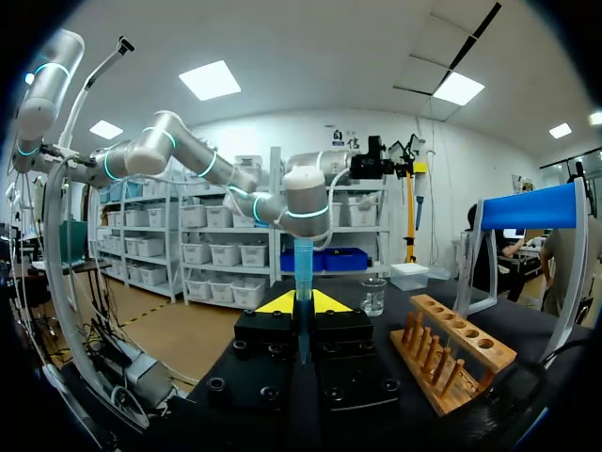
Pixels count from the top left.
Query: How much distance separates the camera from the spot at [283, 277]?
(A) 10.6 feet (B) 6.8 feet
Result: B
Query: What's the range from the camera to the spot at [156, 189]?
(A) 14.0 feet (B) 6.8 feet
Result: B
Query: depth from camera for the spot at [142, 248]
(A) 6.8 feet (B) 13.5 feet
Result: A
Query: When you look at this photo, can you tell me which of the two, the spot at [446, 249] or the spot at [365, 58], is positioned farther away from the camera that took it?
(A) the spot at [365, 58] (B) the spot at [446, 249]
Result: B
Query: Work out how far the spot at [264, 258] is from the camera's viewpoint.
(A) 3.0 feet (B) 1.4 feet (C) 6.6 feet (D) 0.6 feet
Result: C
Query: From the camera, how far is the spot at [199, 327]?
(A) 3.0 feet (B) 1.8 feet (C) 5.0 feet
Result: C
Query: How much distance lies between the spot at [283, 277] and the spot at [365, 58], point to point?
(A) 5.1 feet (B) 3.1 feet (C) 8.2 feet
Result: C
